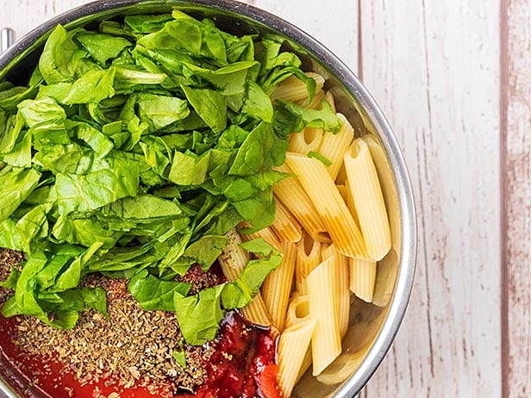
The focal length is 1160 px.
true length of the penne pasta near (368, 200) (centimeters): 5
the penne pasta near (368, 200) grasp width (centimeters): 1
